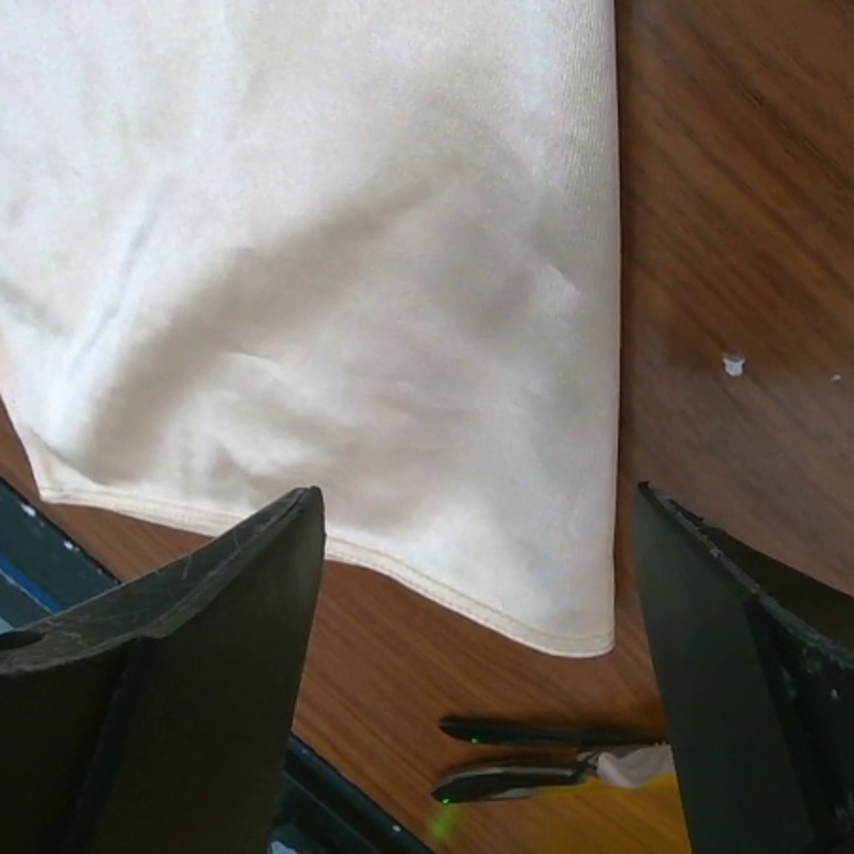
* **required lateral move for the cloth at (267,212):** left
* **the cloth at (267,212) camera depth (cm):** 19.1
